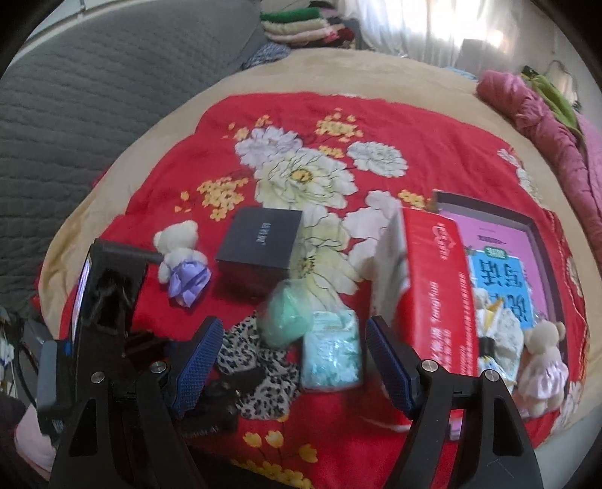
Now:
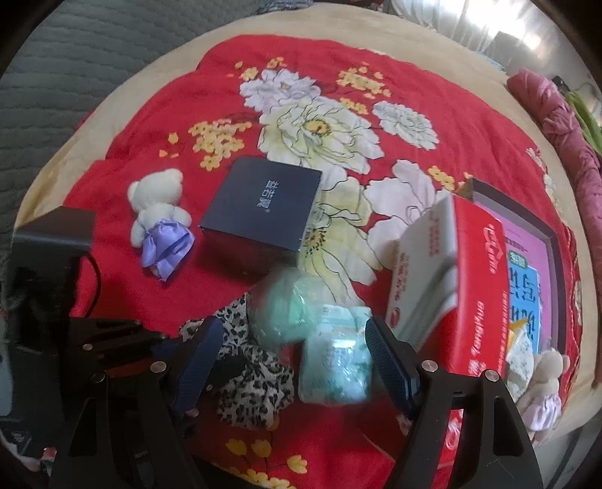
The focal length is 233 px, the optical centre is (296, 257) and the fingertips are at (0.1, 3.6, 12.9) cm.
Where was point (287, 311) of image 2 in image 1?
[283, 309]
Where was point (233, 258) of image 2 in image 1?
[242, 284]
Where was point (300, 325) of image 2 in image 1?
[296, 321]
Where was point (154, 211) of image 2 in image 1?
[177, 254]
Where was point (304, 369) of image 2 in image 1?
[304, 361]
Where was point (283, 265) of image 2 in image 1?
[279, 281]
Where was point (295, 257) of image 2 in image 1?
[287, 275]
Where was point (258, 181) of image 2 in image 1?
[256, 224]
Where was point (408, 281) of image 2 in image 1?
[378, 285]
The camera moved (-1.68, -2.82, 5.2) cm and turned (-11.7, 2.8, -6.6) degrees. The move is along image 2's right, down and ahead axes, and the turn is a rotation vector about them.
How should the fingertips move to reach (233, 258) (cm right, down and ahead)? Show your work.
Match in image 1: (242, 284)
Lens distortion: small
Without the rotation = (242, 284) rotated by (11.7, -2.8, 6.6) degrees = (230, 229)
Disparity in y = 229 − 258 = -29 px
Pixels from centre = 229 − 257 = -28 px
Depth = (focal length × move down − pixels from centre × move ahead) / disparity = (233 × (-2.82) − (-28) × 5.2) / (-29) = (-657.06 − (-145.6)) / (-29) = -511.46 / (-29) = 17.6 cm
Right of the camera = (x − centre x) × depth / focal length = (233 − 296) × 17.6 / 233 = -4.8 cm
Down from the camera = (y − centre y) × depth / focal length = (258 − 257) × 17.6 / 233 = 0.1 cm
Offset = (right, down, depth) − fingertips = (-4.8, 0.1, 17.6) − (0.1, 3.6, 12.9) = (-4.9, -3.5, 4.7) cm
Between the fingers? no
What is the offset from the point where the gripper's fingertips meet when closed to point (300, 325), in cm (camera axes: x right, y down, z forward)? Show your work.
Match in image 1: (296, 321)
Lens distortion: small
Without the rotation = (296, 321) rotated by (11.7, -2.8, 6.6) degrees = (280, 271)
Disparity in y = 271 − 325 = -54 px
Pixels from centre = 271 − 257 = 14 px
Depth = (focal length × move down − pixels from centre × move ahead) / disparity = (233 × (-2.82) − 14 × 5.2) / (-54) = (-657.06 − 72.8) / (-54) = -729.86 / (-54) = 13.5 cm
Right of the camera ≈ 0.2 cm
Down from the camera ≈ 4.1 cm
Offset = (right, down, depth) − fingertips = (0.2, 4.1, 13.5) − (0.1, 3.6, 12.9) = (0.1, 0.5, 0.6) cm
Between the fingers? yes
